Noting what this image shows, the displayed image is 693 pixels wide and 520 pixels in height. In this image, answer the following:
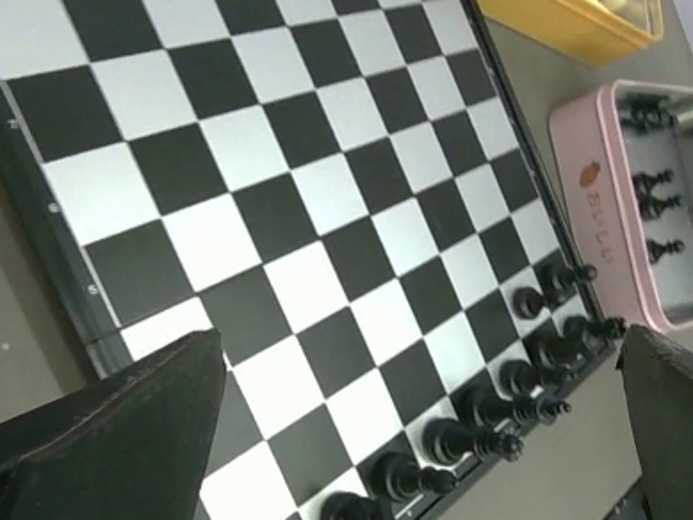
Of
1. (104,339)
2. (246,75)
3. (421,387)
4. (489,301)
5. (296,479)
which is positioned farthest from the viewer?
(489,301)

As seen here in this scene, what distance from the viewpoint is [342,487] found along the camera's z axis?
332 millimetres

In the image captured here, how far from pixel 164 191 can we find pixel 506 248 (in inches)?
8.45

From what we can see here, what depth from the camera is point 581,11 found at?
0.480 meters

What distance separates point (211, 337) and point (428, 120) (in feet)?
0.953

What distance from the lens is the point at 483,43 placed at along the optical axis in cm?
45.5

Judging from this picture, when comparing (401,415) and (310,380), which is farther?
(401,415)

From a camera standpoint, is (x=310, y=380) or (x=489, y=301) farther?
(x=489, y=301)

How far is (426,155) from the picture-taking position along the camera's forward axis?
0.404 m

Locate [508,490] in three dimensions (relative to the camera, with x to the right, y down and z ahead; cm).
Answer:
(10.0, 14.2, 41.9)

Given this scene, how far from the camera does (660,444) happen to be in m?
0.119

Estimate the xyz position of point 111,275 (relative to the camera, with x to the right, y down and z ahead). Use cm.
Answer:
(-9.5, 0.6, 29.3)

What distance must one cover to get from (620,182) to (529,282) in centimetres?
10.4

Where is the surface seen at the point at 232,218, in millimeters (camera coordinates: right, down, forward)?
(-52, -19, 326)

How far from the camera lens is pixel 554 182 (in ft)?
1.649

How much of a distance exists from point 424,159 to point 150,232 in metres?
0.168

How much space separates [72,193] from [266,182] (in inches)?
3.46

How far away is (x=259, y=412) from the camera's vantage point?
1.036 feet

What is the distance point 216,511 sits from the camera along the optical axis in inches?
11.71

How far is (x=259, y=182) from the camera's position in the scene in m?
0.338

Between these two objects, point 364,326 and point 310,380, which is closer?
point 310,380

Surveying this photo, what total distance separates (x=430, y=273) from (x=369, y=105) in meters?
0.099

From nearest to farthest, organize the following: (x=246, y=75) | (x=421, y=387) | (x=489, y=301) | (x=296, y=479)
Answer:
(x=296, y=479)
(x=246, y=75)
(x=421, y=387)
(x=489, y=301)
